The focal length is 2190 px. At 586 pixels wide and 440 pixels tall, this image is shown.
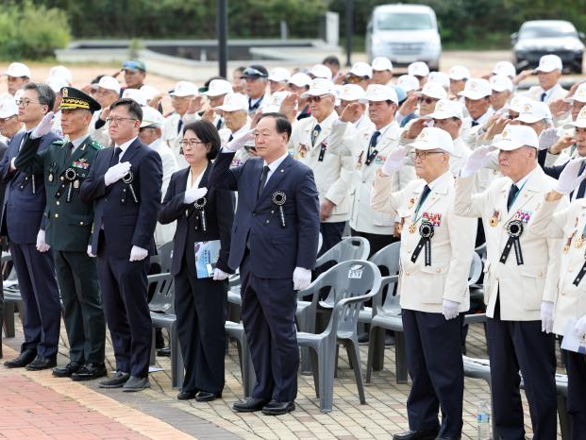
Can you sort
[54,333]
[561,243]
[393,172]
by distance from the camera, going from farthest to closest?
1. [54,333]
2. [393,172]
3. [561,243]

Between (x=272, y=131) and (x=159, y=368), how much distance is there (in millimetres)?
3328

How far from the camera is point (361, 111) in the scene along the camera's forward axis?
2011cm

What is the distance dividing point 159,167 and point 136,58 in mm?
49419

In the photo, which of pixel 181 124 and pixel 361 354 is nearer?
pixel 361 354

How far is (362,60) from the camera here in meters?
71.1

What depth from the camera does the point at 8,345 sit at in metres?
19.5

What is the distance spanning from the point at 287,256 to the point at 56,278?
387 centimetres

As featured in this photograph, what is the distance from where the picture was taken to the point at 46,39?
68.6 m

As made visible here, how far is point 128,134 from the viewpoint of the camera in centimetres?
1650

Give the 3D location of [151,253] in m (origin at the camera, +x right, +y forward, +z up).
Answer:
(-1.07, 16.63, -0.25)

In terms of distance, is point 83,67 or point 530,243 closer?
point 530,243

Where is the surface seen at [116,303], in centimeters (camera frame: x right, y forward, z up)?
(-133, 1656, -63)

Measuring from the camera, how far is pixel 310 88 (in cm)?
2022

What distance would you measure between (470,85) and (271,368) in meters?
6.61

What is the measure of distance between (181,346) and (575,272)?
4.57 meters

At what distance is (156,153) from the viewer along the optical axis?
53.8ft

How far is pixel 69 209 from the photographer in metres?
16.9

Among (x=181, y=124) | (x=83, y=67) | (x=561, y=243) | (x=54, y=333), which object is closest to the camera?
(x=561, y=243)

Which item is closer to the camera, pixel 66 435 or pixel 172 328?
pixel 66 435

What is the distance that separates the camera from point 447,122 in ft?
56.7

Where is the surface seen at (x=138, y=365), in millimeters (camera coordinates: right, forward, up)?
(-1166, 16502, -1098)

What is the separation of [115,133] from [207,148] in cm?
103
